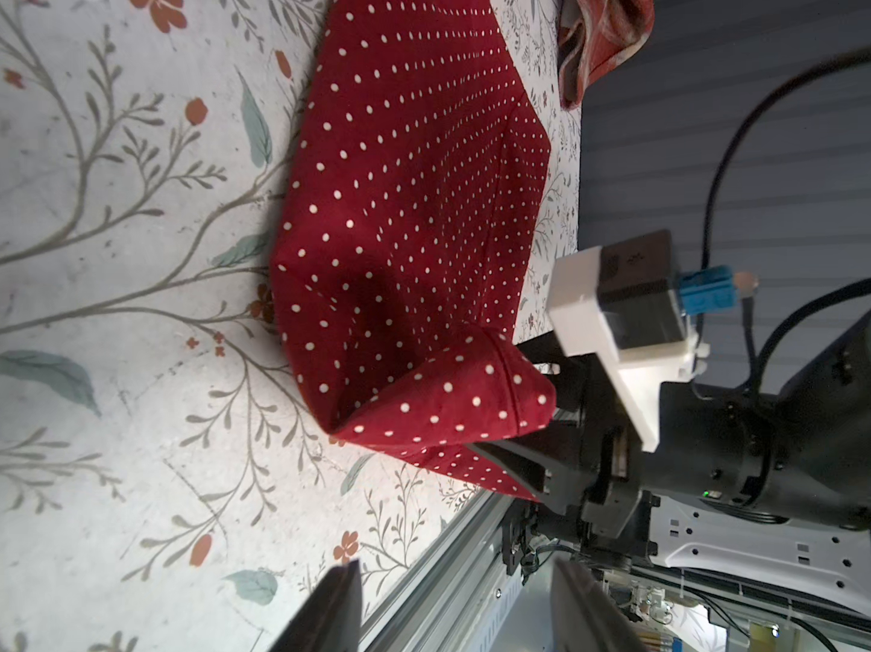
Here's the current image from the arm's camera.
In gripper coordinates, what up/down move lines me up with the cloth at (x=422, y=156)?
7.8 centimetres up
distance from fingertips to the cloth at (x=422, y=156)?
Roughly 22.3 centimetres
